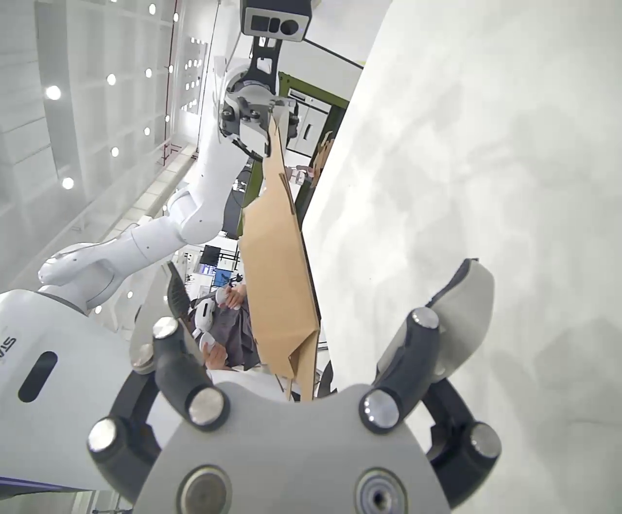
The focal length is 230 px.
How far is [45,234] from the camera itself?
385.0cm

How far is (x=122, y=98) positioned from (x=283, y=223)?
261.02 inches

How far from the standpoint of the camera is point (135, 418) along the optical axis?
6.9 cm

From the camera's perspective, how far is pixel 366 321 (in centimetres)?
35.9

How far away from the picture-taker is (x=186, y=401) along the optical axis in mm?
61

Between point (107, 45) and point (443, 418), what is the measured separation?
6.441 meters

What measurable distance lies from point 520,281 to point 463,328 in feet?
0.508

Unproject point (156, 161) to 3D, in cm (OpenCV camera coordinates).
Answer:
(-392.7, -232.5, 621.9)

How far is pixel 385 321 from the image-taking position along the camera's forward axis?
316 mm

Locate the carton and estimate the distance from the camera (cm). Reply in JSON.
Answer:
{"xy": [277, 273], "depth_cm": 17.7}

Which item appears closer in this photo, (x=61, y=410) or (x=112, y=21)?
(x=61, y=410)

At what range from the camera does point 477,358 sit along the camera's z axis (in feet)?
0.617

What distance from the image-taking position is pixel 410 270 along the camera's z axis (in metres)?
0.286

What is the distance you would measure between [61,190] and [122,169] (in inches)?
62.59

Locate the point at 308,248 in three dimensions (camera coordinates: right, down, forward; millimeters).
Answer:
(20, 5, 678)

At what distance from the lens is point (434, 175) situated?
0.274 metres

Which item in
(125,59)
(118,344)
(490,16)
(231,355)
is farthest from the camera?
(125,59)

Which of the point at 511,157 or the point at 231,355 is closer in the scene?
the point at 511,157
